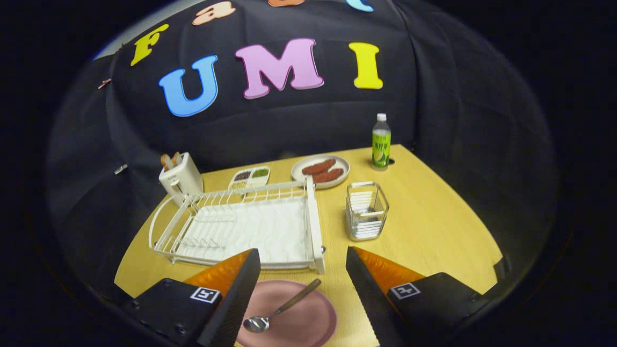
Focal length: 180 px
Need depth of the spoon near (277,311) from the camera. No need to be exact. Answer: 20 cm from the camera.
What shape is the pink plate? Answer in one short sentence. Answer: The pink plate is round.
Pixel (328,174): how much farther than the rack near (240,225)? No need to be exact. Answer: My estimate is 13 cm.
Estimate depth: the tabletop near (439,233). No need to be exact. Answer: 29 cm or so.
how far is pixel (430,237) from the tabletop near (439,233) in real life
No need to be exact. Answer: Looks like 3 cm.
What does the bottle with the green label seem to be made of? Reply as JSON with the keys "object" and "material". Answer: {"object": "bottle", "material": "plastic"}
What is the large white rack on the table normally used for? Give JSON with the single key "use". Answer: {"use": "holding washed dishes while they drain and dry"}
